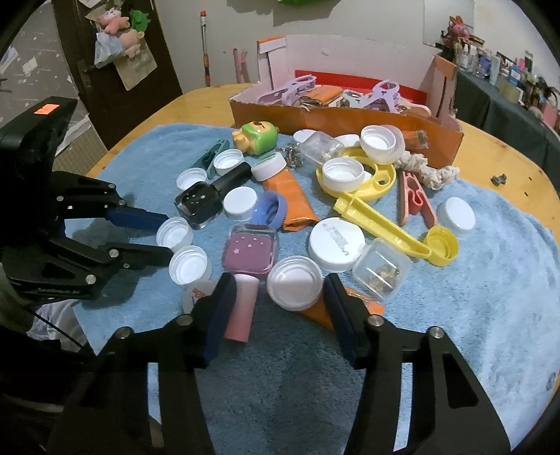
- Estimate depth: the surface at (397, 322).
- Approximately 10.9 cm.
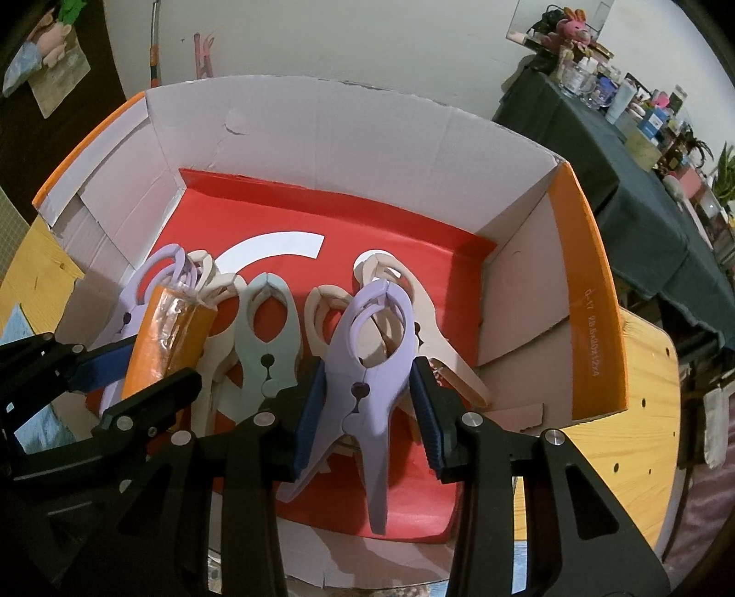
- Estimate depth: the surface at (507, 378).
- Approximately 13.4 cm.
